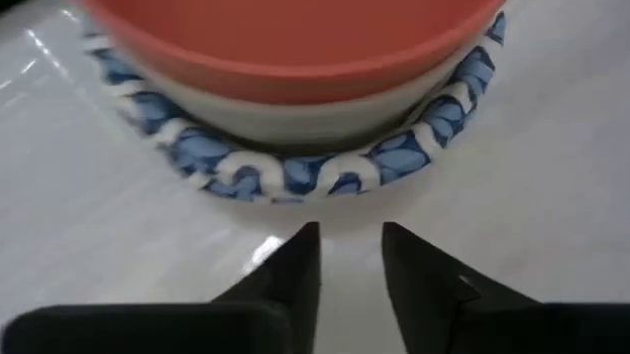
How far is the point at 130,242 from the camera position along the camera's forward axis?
0.529ft

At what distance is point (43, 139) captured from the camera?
180 mm

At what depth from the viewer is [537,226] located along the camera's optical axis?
16.8cm

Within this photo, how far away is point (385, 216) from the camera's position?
0.555 feet

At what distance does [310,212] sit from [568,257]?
5.30 inches

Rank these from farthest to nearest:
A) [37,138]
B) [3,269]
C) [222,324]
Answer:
[37,138], [3,269], [222,324]

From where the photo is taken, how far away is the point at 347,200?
0.172 meters

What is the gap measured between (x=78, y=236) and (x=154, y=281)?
0.046 m

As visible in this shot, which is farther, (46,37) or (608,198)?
(46,37)

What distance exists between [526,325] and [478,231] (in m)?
0.140

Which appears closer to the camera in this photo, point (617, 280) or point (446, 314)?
point (446, 314)

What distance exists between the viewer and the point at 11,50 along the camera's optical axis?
0.199 meters

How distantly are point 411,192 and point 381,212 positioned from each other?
2.1 cm

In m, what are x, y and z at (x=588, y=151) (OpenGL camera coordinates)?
(0.159, 0.015, -0.185)

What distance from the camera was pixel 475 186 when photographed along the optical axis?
17.6 cm

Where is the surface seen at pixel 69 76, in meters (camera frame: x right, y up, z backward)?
(-0.145, 0.060, -0.195)

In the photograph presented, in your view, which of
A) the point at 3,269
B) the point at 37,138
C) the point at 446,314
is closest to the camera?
the point at 446,314

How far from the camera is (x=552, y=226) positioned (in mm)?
168

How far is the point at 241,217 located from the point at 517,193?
5.84 inches

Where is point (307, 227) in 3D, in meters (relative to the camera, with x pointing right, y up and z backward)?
(-0.002, -0.016, -0.102)

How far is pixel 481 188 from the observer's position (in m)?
0.176

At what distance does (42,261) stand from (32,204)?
0.106 feet
